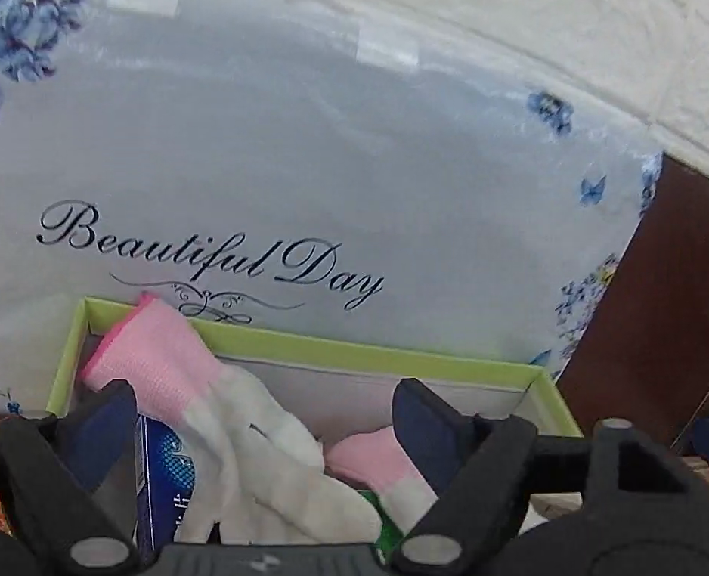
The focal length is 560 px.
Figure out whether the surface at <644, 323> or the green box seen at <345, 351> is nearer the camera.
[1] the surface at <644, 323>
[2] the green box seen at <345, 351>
2
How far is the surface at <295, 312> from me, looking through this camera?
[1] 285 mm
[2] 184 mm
1
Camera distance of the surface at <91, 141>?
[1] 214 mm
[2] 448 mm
1
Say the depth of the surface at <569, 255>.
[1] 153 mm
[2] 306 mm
2
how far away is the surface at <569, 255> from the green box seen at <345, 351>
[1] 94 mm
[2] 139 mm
2
